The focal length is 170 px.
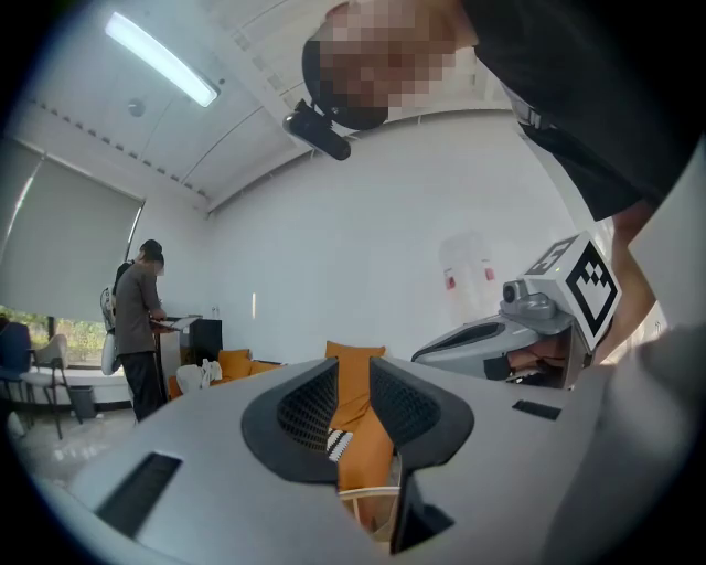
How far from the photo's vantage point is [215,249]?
78.14 inches

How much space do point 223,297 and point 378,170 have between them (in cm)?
220.8

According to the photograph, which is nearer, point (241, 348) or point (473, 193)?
point (473, 193)

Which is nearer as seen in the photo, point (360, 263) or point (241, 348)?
point (360, 263)

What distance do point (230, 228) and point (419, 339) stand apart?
2571 millimetres

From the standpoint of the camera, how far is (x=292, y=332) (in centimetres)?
131.4

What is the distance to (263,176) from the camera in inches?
75.35

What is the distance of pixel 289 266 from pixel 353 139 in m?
1.529

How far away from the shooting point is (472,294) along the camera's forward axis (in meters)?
0.729

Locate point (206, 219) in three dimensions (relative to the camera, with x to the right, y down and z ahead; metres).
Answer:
(-2.459, -1.042, 2.157)

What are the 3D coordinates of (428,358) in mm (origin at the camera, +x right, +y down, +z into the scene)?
(65, 67, 130)

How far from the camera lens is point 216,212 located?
222.0 centimetres

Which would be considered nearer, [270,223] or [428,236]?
[428,236]

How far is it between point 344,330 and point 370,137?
6.264ft

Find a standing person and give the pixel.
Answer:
(135, 321)

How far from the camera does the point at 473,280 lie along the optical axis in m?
0.729

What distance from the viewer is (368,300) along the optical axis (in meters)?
1.150

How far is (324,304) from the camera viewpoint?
126.0 cm
